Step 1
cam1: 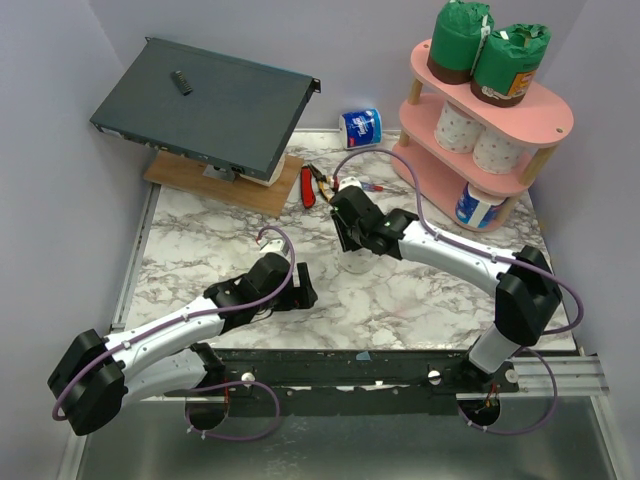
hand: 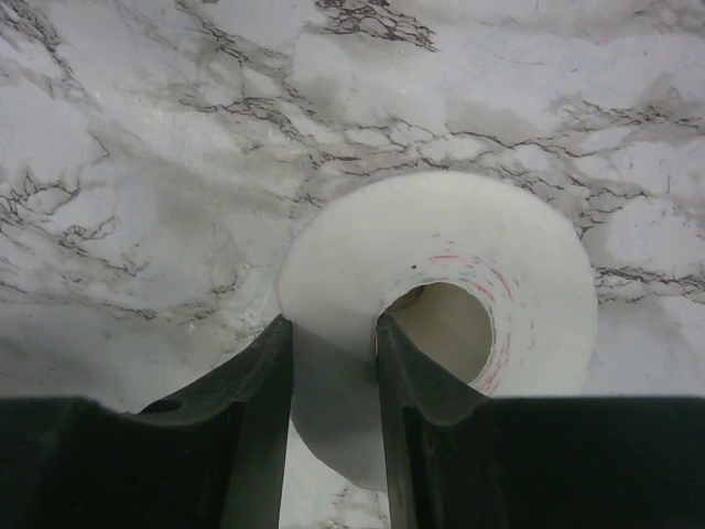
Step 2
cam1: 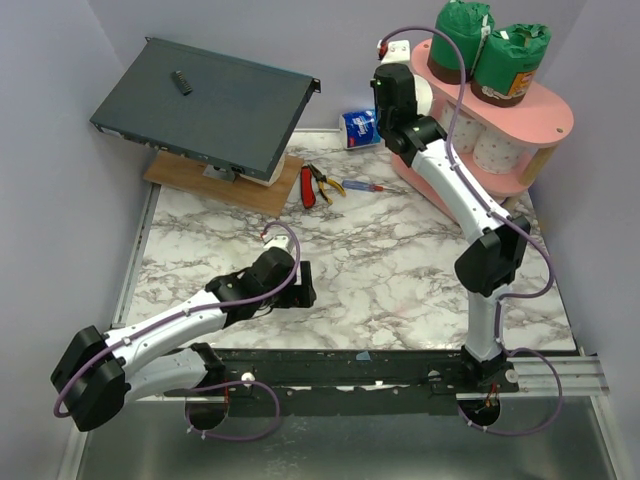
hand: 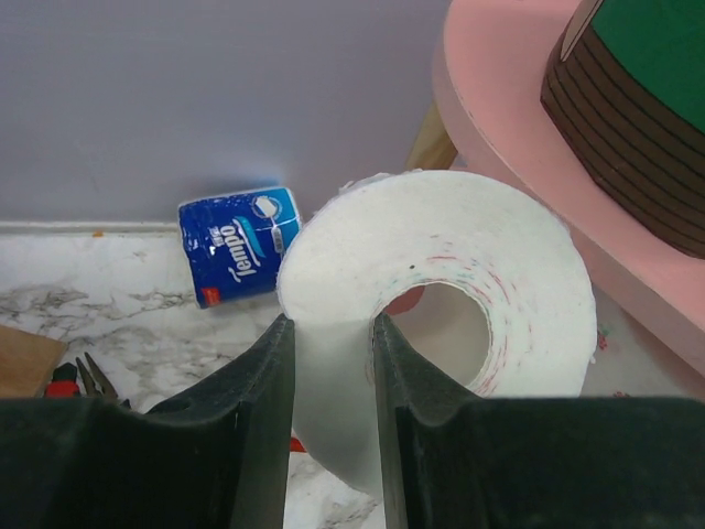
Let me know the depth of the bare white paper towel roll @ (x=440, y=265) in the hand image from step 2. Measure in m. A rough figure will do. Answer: 0.14
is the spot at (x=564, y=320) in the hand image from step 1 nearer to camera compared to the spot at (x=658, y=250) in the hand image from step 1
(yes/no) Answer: Yes.
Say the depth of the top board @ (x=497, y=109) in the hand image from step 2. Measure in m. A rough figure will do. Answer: 0.16
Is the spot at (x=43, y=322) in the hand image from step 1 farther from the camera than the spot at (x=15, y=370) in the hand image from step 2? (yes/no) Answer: No.
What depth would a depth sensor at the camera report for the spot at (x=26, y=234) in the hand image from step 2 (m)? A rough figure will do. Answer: 0.47
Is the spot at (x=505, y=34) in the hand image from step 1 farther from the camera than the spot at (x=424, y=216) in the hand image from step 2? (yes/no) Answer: Yes.
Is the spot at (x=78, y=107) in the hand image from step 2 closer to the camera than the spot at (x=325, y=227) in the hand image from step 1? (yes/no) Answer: No.
